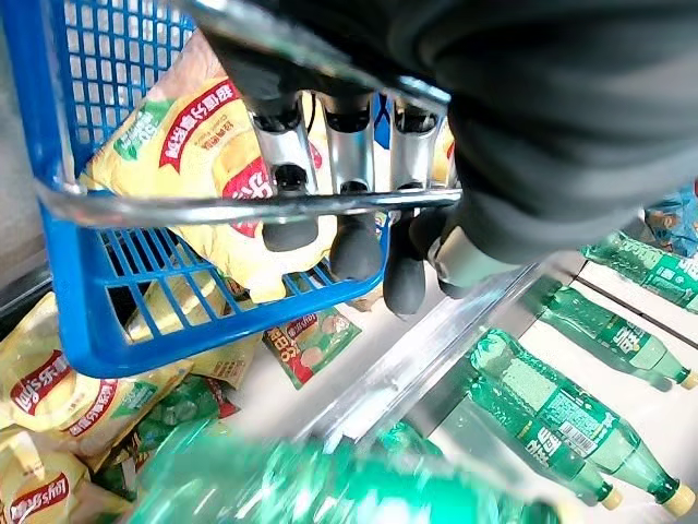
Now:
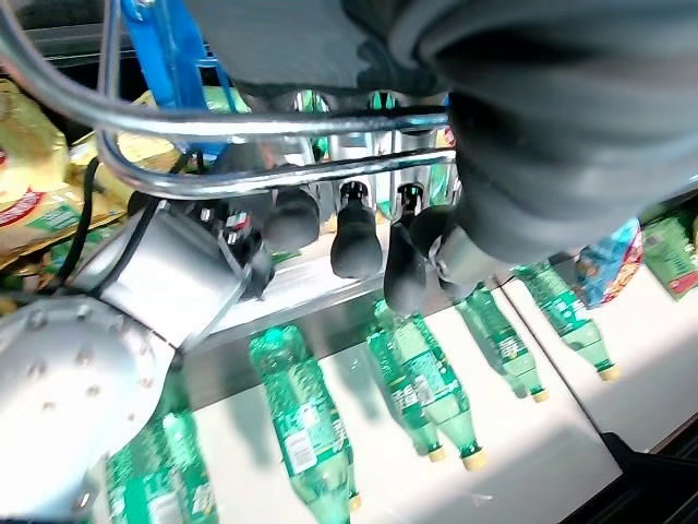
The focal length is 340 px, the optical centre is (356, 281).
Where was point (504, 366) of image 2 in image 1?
[631, 362]
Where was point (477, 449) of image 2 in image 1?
[674, 484]
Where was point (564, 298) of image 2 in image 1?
[665, 264]
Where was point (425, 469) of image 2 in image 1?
[605, 521]
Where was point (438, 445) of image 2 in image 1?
[608, 487]
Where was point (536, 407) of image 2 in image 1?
[690, 394]
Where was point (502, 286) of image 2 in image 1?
[578, 276]
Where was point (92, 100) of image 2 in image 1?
moved
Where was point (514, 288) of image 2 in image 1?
[593, 274]
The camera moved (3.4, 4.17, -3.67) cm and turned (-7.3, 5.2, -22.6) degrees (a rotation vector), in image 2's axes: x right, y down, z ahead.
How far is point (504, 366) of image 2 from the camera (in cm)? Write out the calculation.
Match in image 1: (631, 362)
Lens distortion: small
With the camera's turn undone = (631, 362) rotated by (7.3, -5.2, 22.6) degrees = (537, 399)
Shift in x = 537 - 504 = 33 px
Pixels from centre = 537 - 356 = 181 px
Depth = (focal length * move right - pixels from centre * move ahead) / shift = (340 * 3.4 - 181 * (-3.67)) / 33 = (1156 - (-664.27)) / 33 = 1820.27 / 33 = 55.2 cm
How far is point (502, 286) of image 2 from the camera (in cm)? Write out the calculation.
Match in image 1: (578, 276)
Lens distortion: small
With the camera's turn undone = (578, 276) rotated by (7.3, -5.2, 22.6) degrees = (530, 310)
Shift in x = 530 - 502 = 28 px
Pixels from centre = 530 - 356 = 174 px
Depth = (focal length * move right - pixels from centre * move ahead) / shift = (340 * 3.4 - 174 * (-3.67)) / 28 = (1156 - (-638.58)) / 28 = 1794.58 / 28 = 64.1 cm
